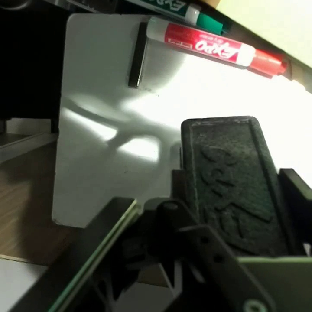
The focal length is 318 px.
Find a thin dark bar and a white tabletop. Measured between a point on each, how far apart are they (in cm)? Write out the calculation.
Thin dark bar: pixel (138, 57), depth ≈ 29.8 cm
White tabletop: pixel (93, 182), depth ≈ 30.0 cm
Gap across the image ≈ 12.5 cm
Depth gap = 30.0 − 29.8 = 0.2 cm
Total distance = √(gap across the image² + depth gap²) = √(12.5² + 0.2²) = 12.5 cm
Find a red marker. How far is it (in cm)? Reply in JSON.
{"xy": [202, 43], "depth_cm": 27.9}
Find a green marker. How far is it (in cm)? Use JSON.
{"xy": [209, 21], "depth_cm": 28.4}
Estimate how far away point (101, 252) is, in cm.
9.5
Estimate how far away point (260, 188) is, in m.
0.15
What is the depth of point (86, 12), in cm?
32.3
